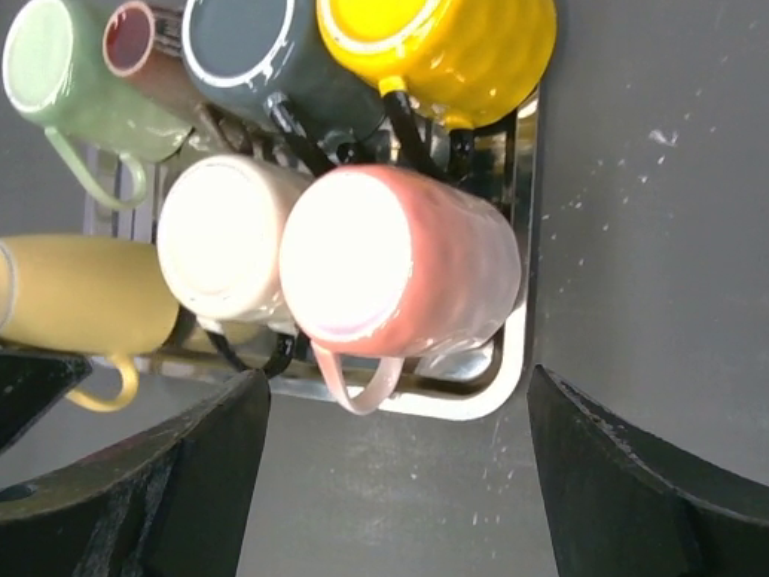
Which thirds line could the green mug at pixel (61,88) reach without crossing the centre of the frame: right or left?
left
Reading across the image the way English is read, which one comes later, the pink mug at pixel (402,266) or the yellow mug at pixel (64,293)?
the pink mug
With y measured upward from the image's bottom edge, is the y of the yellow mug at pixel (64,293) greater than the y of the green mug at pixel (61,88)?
no
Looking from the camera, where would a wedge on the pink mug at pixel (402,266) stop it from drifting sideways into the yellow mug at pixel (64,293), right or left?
left
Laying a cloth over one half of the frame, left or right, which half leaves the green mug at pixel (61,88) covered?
left
